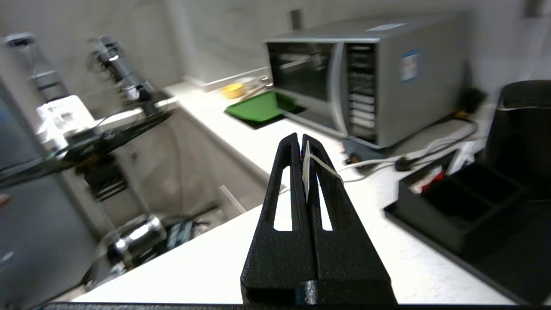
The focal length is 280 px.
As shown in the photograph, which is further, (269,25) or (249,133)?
(269,25)

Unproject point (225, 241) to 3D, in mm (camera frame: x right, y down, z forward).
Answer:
(-97, 158, 541)

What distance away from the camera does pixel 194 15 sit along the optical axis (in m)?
1.44

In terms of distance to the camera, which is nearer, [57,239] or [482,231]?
[482,231]

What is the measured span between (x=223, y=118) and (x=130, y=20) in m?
1.17

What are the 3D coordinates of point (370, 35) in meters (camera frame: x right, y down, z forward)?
(0.206, -0.271, 0.607)

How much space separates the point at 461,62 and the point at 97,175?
1.40 meters

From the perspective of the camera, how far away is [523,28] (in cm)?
63.7

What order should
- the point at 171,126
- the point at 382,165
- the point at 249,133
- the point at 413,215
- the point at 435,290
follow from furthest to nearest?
the point at 171,126
the point at 249,133
the point at 382,165
the point at 413,215
the point at 435,290

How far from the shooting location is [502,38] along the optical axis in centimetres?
67.5

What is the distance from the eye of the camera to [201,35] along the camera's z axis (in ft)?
4.88

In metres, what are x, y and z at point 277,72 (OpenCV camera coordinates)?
(0.004, -0.292, 0.937)

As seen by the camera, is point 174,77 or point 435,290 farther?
point 174,77

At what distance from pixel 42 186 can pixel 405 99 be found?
168.2cm

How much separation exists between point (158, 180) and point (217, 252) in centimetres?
137.1

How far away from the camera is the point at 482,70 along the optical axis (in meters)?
0.74

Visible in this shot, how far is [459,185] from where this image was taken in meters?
0.45

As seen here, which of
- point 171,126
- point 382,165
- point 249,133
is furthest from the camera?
point 171,126

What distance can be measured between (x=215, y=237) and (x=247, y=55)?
133.4 cm

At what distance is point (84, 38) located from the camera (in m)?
1.67

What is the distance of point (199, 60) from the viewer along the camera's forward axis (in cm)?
153.2

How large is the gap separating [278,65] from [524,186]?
70.3 cm

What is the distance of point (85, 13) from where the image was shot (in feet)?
5.38
